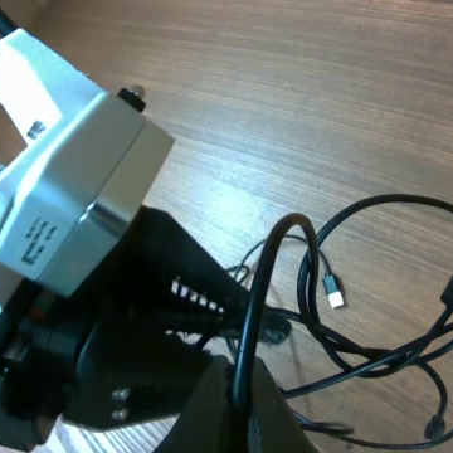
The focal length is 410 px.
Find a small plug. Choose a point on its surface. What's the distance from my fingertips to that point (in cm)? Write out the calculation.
Where the fingertips would meet: pixel (238, 375), depth ≈ 9.5 cm
Small plug: pixel (334, 288), depth ≈ 39.1 cm
Forward = object depth - fingertip depth = 39.1 - 9.5 = 29.6 cm
Right of the fingertips ≈ 9.1 cm
Down from the fingertips ≈ 2.6 cm
Total distance = sqrt(forward^2 + right^2 + down^2) = sqrt(29.6^2 + 9.1^2 + 2.6^2) = 31.1 cm
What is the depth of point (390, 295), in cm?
37.2
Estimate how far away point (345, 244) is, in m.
0.403
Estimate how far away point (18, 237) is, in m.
0.107
